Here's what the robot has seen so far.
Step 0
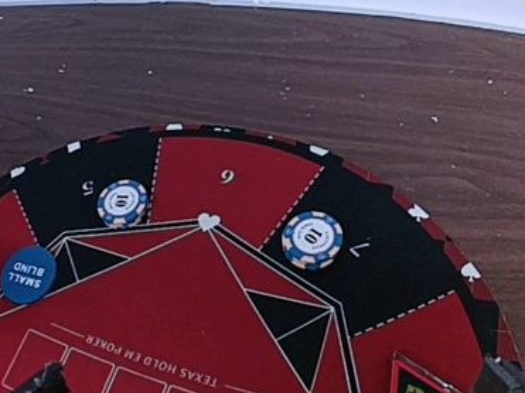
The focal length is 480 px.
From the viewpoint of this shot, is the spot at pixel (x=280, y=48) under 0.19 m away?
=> no
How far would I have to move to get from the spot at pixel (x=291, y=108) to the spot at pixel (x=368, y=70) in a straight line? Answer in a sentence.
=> I get 0.091 m.
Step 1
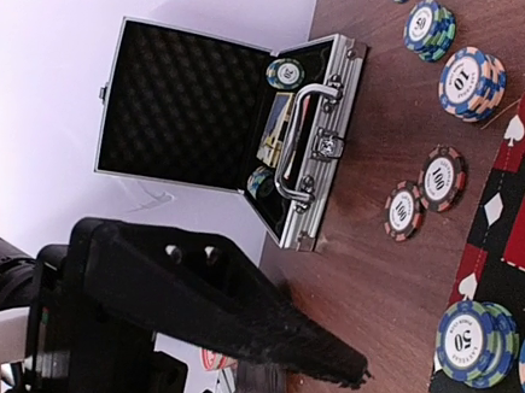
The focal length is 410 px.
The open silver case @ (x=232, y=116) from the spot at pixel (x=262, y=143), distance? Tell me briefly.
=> Approximately 0.063 m.
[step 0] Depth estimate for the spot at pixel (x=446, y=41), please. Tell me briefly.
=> Roughly 0.465 m.
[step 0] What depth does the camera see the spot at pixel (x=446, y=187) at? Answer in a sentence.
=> It's about 0.355 m away.
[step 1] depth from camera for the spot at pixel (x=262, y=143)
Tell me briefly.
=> 0.525 m or so.
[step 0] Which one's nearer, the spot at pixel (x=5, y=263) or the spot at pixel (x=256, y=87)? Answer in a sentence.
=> The spot at pixel (x=5, y=263) is in front.
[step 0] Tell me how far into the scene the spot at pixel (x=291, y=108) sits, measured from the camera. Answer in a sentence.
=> It's about 0.420 m away.
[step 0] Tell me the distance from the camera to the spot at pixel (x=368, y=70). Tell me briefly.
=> About 0.445 m from the camera.
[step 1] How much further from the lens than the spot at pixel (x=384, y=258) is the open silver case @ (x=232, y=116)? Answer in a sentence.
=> I'd say 0.274 m.
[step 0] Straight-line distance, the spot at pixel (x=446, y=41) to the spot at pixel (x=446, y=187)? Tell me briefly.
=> Best guess: 0.199 m.
